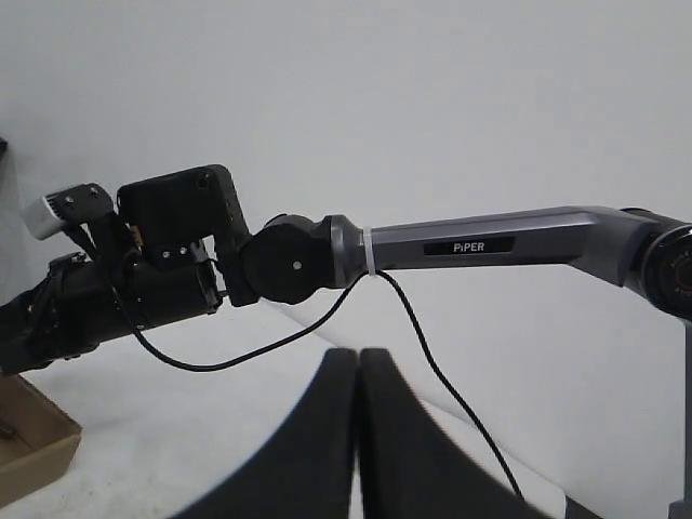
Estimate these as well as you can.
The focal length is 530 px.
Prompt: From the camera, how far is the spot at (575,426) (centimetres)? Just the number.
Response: 68.3

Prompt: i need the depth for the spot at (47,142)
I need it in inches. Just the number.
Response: 45.5

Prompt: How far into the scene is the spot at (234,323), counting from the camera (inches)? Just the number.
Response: 33.2

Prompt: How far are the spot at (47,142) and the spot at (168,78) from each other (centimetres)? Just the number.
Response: 38.8

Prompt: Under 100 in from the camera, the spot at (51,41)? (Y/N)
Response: Y.

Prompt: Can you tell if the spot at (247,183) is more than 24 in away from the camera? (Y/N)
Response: Y.

